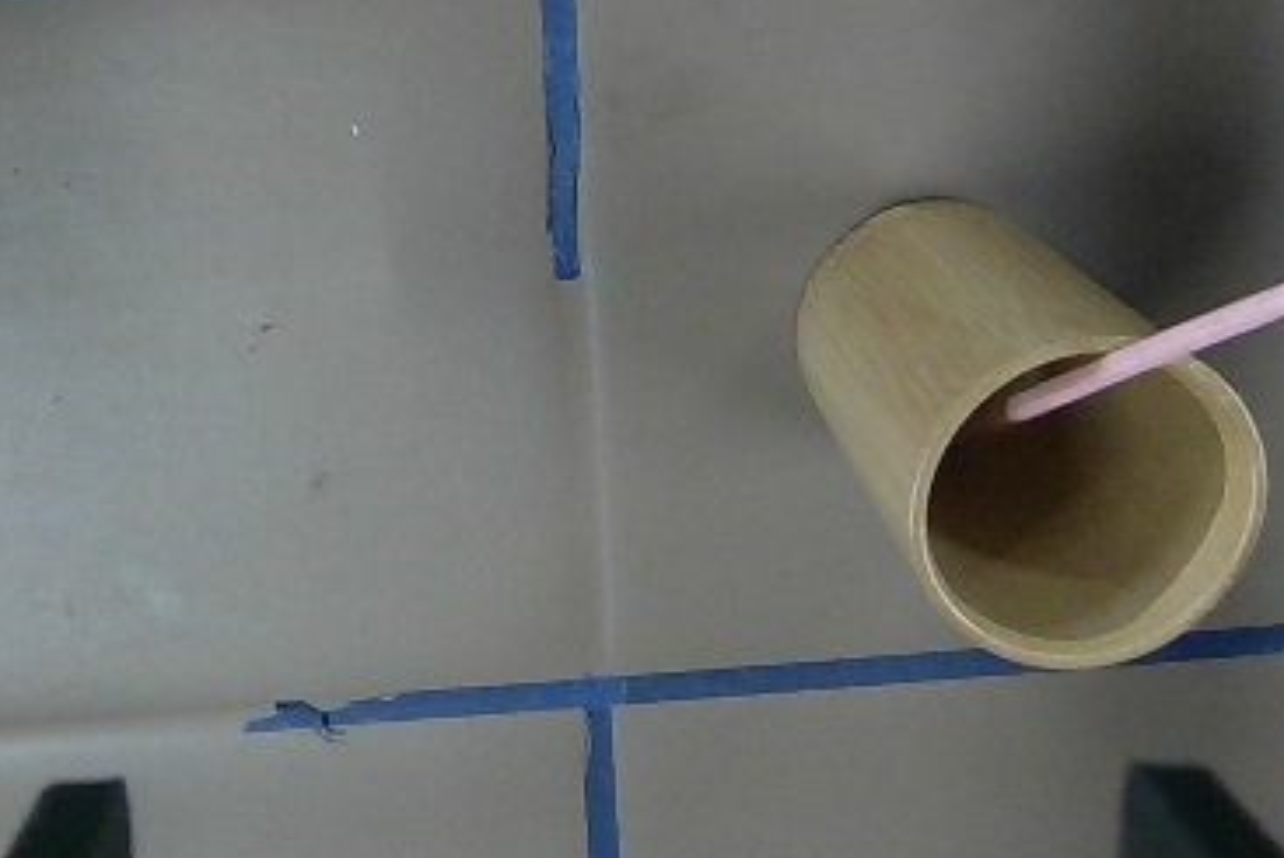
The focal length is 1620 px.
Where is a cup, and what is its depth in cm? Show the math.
Position in the image: (1075, 537)
Edges: (809, 288), (1215, 598)
Span in the image = √((1215 − 809)² + (598 − 288)²) = 511 px
Real span ≈ 14.0 cm
Depth = focal length × real span ÷ span in the image = 1620 × 14.0 ÷ 511 = 44.4 cm
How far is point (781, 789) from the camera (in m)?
0.526
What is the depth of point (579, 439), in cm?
49.6
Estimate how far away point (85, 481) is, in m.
0.496
